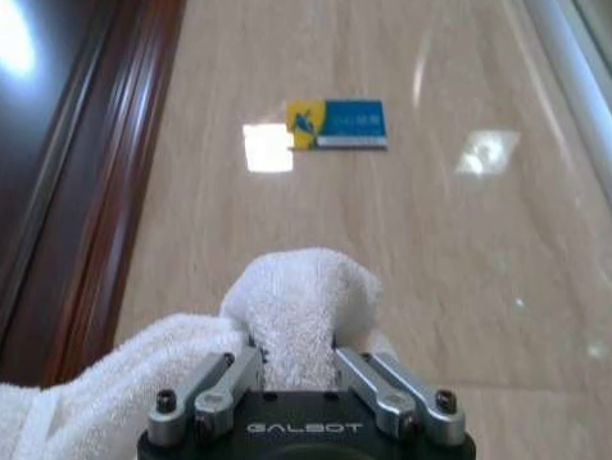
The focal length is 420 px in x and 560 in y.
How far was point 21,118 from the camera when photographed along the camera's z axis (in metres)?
0.604

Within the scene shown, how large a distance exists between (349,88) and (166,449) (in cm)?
43.6

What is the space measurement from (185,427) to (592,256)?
16.27 inches

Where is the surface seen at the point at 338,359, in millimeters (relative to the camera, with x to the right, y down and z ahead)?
(13, 39, 171)

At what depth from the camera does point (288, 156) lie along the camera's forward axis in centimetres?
45.3

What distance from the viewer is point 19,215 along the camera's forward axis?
0.525 metres

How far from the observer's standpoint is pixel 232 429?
126mm

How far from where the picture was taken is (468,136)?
0.472 m

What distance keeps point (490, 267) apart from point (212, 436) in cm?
34.1

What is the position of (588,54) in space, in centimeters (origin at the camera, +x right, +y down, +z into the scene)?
(31.9, -15.0, 49.0)

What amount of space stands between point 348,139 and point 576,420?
27.6 cm

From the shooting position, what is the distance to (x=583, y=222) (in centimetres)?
42.3

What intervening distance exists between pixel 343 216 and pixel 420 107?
154 mm

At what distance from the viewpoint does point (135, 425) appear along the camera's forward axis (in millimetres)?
167

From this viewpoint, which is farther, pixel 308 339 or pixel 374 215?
pixel 374 215

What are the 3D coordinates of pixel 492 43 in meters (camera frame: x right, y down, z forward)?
(0.240, -0.182, 0.550)

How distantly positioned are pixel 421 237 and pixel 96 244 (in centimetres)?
31.5

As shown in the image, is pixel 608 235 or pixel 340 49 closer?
pixel 608 235

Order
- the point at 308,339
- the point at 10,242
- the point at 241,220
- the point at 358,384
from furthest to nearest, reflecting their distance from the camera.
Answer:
the point at 10,242, the point at 241,220, the point at 308,339, the point at 358,384

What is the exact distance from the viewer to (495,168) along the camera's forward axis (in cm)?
45.2

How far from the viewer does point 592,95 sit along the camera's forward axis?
0.472 metres

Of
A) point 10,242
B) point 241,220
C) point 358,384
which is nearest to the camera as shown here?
point 358,384

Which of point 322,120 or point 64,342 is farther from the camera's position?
point 322,120
